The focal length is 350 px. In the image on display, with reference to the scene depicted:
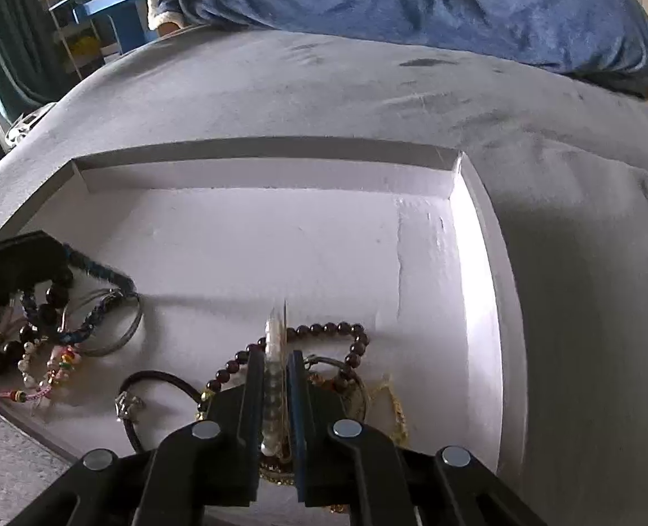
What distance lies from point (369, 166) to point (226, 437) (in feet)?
0.55

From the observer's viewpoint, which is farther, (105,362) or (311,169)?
(311,169)

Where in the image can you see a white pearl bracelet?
(273, 360)

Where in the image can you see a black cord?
(158, 377)

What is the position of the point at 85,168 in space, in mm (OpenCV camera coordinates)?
(-190, -81, 226)

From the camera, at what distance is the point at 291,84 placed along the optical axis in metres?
0.39

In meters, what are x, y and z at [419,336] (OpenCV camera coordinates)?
(0.042, 0.031, 0.144)

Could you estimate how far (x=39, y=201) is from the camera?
0.20 meters

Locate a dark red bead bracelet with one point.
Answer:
(333, 330)

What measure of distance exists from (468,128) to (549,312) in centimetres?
20.9

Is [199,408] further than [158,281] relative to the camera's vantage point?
No

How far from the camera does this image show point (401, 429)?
0.376 ft

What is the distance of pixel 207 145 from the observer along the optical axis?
0.20 metres

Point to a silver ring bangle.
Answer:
(123,330)

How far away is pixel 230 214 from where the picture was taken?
205mm

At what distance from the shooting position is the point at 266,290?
16.4 cm

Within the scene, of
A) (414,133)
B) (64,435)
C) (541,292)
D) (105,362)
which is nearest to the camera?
(64,435)

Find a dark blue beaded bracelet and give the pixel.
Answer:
(96,270)

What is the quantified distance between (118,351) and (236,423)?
3.84 inches

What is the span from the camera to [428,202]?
0.20 m

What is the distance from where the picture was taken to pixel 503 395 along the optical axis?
98 millimetres

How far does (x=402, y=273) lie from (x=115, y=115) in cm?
44.3
